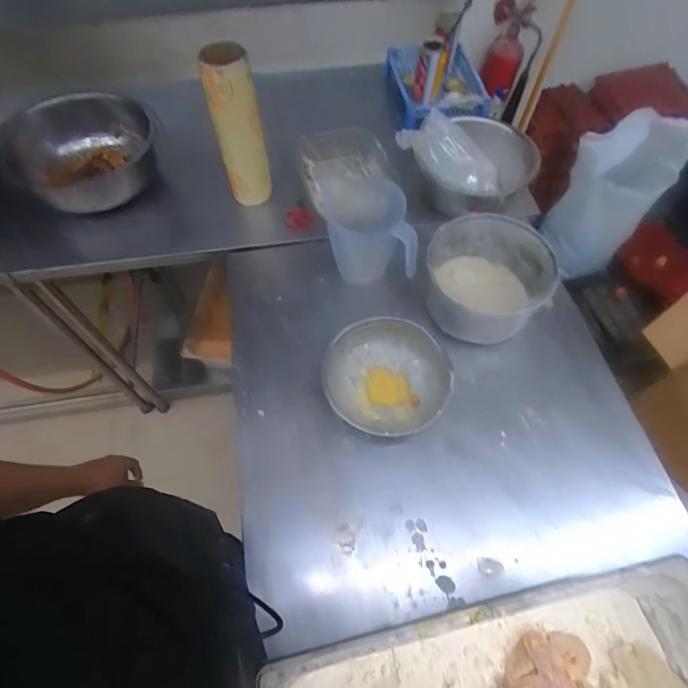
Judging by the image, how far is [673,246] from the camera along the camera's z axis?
186.3 cm

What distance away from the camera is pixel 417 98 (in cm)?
120.3

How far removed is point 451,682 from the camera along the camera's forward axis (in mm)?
568

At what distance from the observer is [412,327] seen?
781mm

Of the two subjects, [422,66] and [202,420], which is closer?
[422,66]

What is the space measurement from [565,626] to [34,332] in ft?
5.682

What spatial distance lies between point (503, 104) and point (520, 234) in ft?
3.140

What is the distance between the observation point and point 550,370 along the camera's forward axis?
786 mm

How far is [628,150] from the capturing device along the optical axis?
1.316m

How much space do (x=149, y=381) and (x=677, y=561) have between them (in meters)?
1.584

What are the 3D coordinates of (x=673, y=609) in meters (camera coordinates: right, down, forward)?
(0.417, 0.336, 0.548)

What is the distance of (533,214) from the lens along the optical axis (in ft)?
3.374

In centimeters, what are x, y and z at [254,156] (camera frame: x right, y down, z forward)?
(-20.6, -43.3, 100.0)

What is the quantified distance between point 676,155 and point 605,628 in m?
1.354

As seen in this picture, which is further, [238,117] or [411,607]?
[238,117]

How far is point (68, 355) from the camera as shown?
1.596m

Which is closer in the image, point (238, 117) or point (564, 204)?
point (238, 117)

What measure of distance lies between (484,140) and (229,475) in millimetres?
1448

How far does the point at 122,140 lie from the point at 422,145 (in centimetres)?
70.4

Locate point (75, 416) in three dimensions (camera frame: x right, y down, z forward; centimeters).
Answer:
(-101.6, 27.3, 164.0)

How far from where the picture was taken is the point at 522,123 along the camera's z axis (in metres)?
1.618

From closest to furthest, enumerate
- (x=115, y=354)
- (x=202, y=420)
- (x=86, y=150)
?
(x=86, y=150) < (x=115, y=354) < (x=202, y=420)

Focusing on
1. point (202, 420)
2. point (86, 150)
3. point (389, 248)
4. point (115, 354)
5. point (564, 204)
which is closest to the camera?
point (389, 248)
